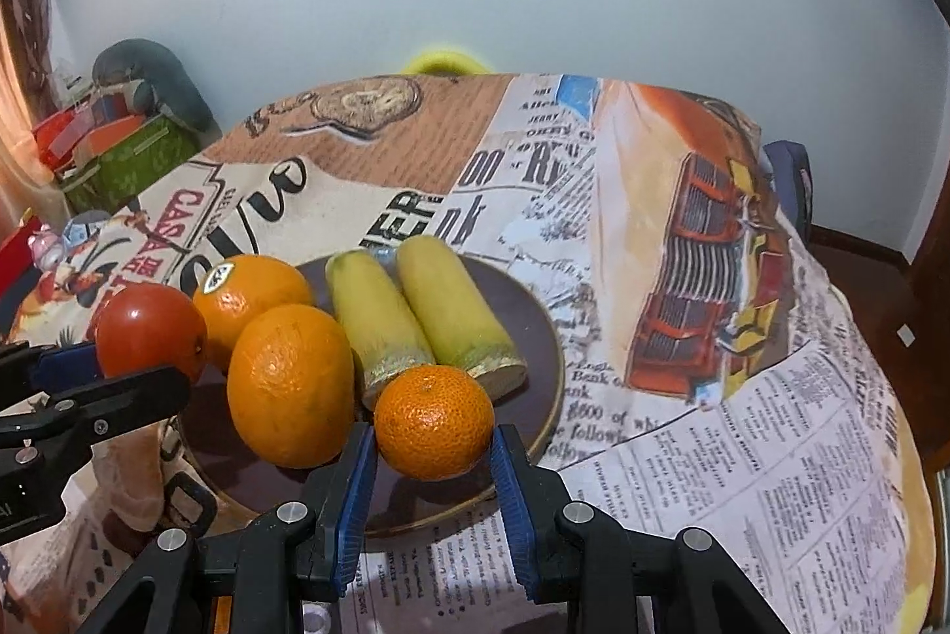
Can the hand, opened 2 cm, get around the small mandarin near (434,422)? Answer yes or no.
=> No.
Please give distance of the small mandarin near (434,422) from the dark plate near (540,324). Round it.
=> 11 cm.
Which one's further back, the small mandarin near (434,422) or the dark plate near (540,324)?
=> The dark plate.
